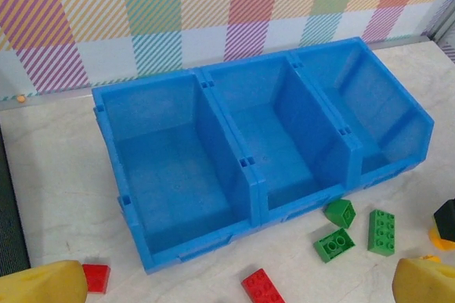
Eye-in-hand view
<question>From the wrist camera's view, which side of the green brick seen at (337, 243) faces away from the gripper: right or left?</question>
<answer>Right.</answer>
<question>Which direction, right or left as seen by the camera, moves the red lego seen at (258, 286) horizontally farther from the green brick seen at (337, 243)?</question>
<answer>Left.</answer>
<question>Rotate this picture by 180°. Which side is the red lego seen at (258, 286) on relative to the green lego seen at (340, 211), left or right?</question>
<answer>Right.</answer>
